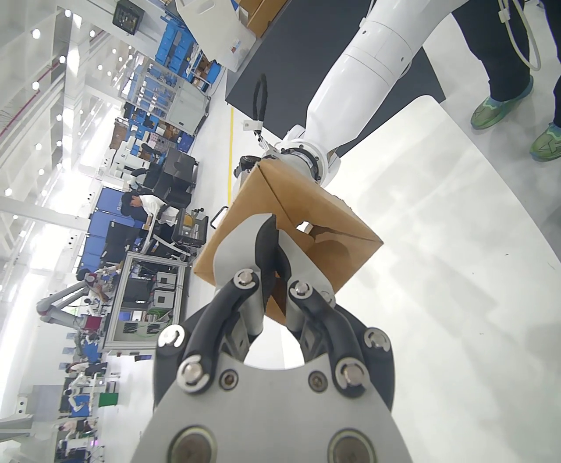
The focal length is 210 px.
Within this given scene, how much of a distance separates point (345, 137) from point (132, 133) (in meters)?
7.004

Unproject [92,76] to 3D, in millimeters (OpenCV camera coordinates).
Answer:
(-5100, -4427, 5384)

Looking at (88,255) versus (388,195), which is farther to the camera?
(88,255)

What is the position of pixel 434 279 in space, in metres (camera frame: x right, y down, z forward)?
(0.294, 0.082, 0.373)

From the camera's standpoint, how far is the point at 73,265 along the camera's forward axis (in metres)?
5.156

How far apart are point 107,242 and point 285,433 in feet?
11.868

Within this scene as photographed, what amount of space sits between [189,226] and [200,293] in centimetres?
101.1

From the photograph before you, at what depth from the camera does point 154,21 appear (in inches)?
185.25

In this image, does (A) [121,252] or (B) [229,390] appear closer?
(B) [229,390]

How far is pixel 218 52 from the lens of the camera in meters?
0.887

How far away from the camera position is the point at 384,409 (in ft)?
0.174

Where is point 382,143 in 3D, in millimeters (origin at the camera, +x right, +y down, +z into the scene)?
(278, -231, 523)

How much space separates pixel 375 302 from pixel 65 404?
8306 millimetres

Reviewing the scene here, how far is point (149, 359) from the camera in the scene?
3.634m

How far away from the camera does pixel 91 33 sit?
486.5cm

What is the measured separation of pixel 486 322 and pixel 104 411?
8.287m

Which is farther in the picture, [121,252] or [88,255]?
[88,255]

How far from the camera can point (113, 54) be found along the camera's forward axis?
526.2 cm

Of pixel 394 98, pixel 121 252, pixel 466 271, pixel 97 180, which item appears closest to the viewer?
pixel 466 271

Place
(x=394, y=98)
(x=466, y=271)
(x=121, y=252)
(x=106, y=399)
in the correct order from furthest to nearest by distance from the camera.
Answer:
(x=106, y=399), (x=121, y=252), (x=394, y=98), (x=466, y=271)

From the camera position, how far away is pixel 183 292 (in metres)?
3.201

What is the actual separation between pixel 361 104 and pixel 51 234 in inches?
300.39

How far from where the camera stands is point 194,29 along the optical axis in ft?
2.592
